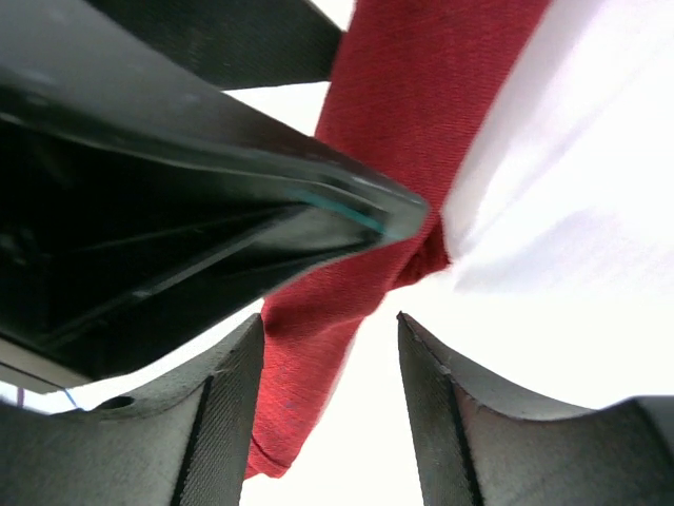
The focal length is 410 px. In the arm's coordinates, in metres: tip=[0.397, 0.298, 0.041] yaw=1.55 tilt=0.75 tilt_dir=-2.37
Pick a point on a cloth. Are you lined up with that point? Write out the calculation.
Cloth: pixel (422, 67)
Spot straight below the gripper: (329, 311)
Offset right in the picture ≈ 0.027 m
Offset up in the picture ≈ 0.080 m
Picture right, in the arm's axes = (cos(yaw), sin(yaw)) = (cos(1.55), sin(1.55)) = (0.021, 1.000)
Picture up, in the arm's axes = (-sin(yaw), cos(yaw)) = (-1.000, 0.021)
Move = offset right * picture right + offset up * picture up = 0.027 * (0.021, 1.000) + 0.080 * (-1.000, 0.021) = (-0.079, 0.029) m
Goal = tip + move = (0.397, 0.298) + (-0.079, 0.029) = (0.318, 0.327) m
Length of the move = sqrt((-0.079)^2 + 0.029^2) = 0.084 m
Lined up (within 0.02 m)? 0.084 >= 0.02, so no
